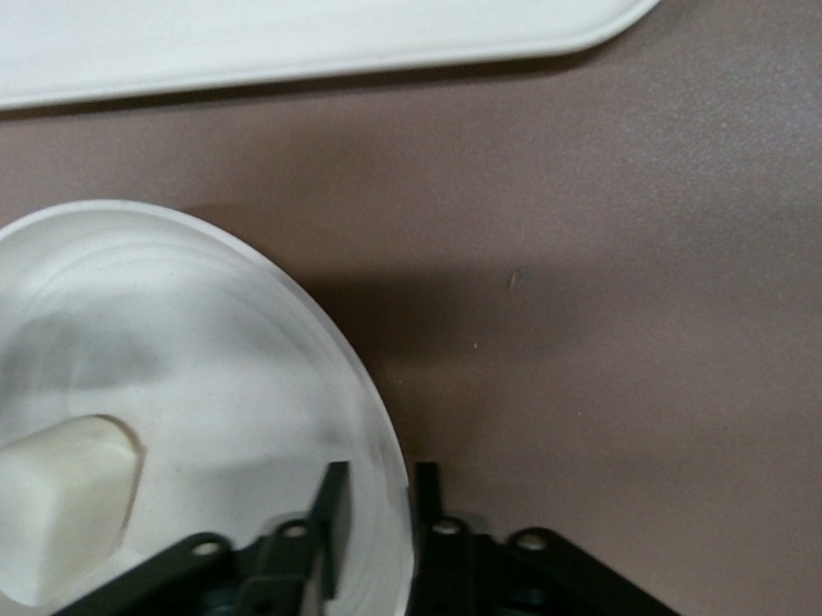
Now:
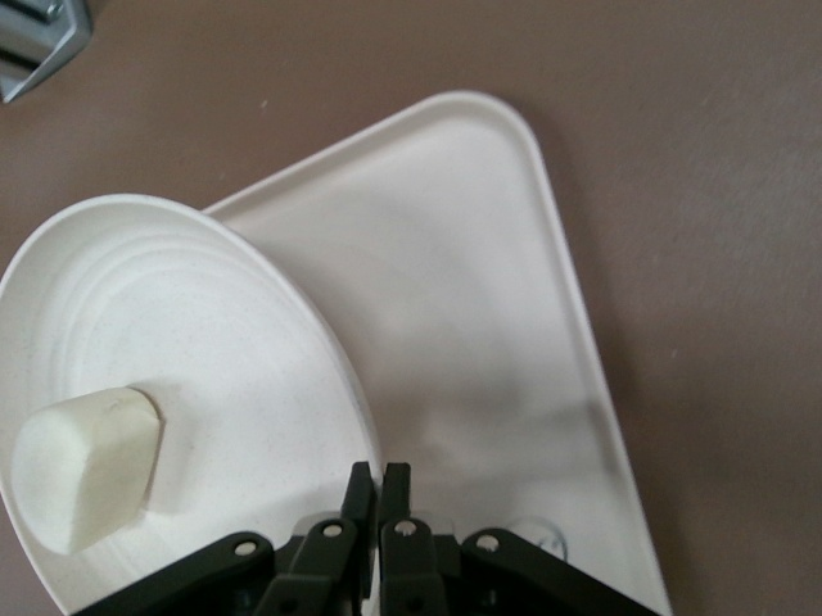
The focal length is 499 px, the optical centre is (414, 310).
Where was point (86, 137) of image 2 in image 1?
out of view
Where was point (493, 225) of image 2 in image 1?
out of view
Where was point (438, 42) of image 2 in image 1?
out of view
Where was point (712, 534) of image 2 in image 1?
out of view
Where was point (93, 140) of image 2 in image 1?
out of view
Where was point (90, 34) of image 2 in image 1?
out of view
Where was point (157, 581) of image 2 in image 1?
on the gripper
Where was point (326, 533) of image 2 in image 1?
on the gripper
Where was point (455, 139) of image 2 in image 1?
out of view
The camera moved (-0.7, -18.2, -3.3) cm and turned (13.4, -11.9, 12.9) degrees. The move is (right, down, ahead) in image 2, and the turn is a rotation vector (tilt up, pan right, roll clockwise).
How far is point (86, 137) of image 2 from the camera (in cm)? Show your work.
Match in image 1: out of view, so can't triangulate
Depth ≈ 28.8 cm
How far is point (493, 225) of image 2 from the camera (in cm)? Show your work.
Match in image 1: out of view, so can't triangulate
Depth ≈ 18.0 cm
